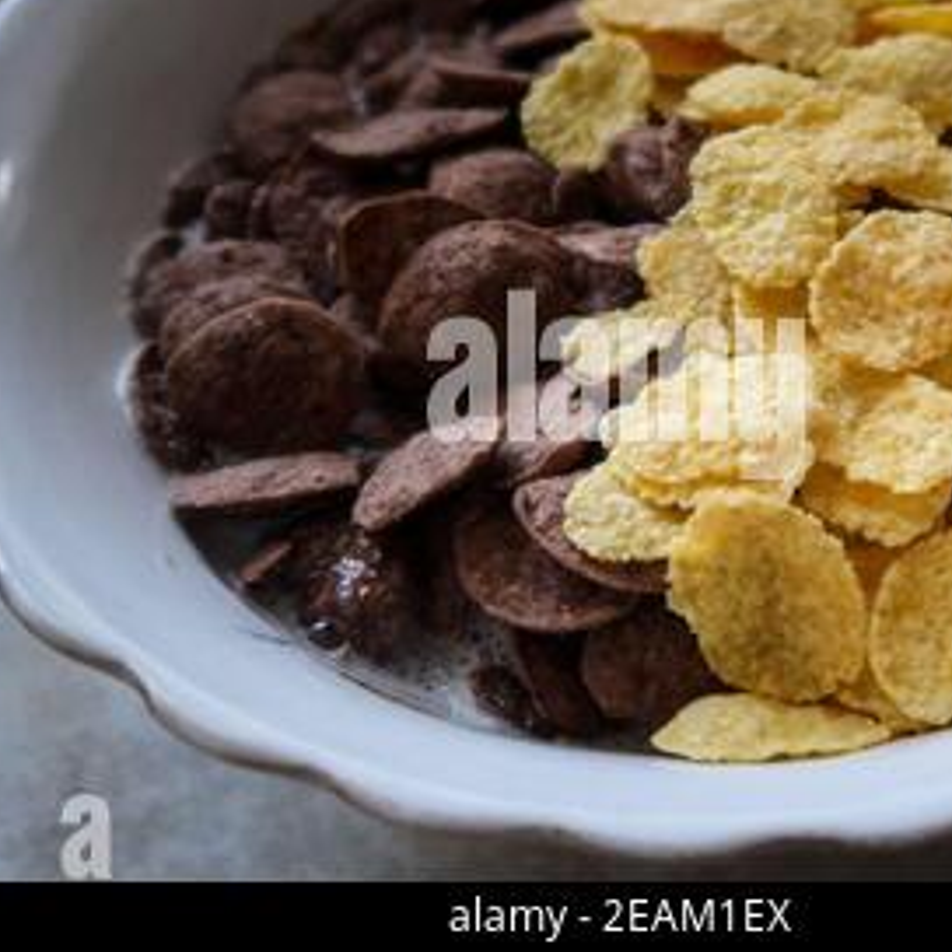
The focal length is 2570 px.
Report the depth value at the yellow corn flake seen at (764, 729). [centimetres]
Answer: 26.6 centimetres
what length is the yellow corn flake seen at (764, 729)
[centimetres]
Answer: 2.4 centimetres
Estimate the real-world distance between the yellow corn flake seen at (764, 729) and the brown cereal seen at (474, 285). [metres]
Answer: 0.062 metres
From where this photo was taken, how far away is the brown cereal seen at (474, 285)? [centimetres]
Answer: 29.1 centimetres
